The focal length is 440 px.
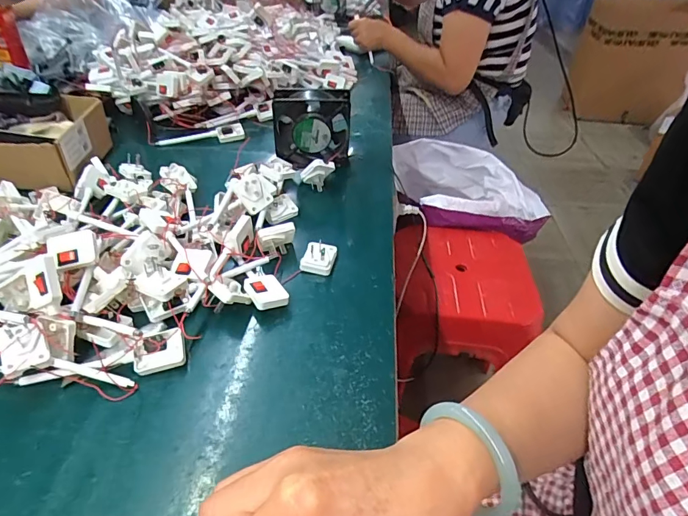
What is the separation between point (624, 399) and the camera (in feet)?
0.79

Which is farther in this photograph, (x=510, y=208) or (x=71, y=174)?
(x=510, y=208)

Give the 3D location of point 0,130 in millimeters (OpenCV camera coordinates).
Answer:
(-534, -197, 655)

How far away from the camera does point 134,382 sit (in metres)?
0.41

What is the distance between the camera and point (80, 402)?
39.2 cm

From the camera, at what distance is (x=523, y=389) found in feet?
0.99

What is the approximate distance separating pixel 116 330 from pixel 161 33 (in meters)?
0.67

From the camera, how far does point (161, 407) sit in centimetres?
39.1

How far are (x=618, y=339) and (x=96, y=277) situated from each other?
465 mm

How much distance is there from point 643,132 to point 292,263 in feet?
8.37

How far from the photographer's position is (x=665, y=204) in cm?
23.8

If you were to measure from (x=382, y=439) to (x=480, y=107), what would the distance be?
100.4cm

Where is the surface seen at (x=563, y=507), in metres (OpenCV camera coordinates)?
(0.195, 0.223, 0.406)

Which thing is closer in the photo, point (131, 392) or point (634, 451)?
point (634, 451)

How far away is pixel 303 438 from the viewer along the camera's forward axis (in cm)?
37.6

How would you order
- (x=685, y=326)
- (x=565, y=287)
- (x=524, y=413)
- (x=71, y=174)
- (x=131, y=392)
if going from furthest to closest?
(x=565, y=287), (x=71, y=174), (x=131, y=392), (x=524, y=413), (x=685, y=326)

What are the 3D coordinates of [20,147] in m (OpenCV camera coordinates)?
(-0.452, -0.153, 0.590)

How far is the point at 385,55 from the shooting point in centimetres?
118.7

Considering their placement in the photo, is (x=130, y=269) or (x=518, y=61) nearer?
(x=130, y=269)

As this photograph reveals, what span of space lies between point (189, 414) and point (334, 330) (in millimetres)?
163

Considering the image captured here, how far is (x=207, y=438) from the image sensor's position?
0.37 m

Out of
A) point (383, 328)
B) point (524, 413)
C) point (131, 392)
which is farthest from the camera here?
point (383, 328)

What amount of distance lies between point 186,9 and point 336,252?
1.30 m
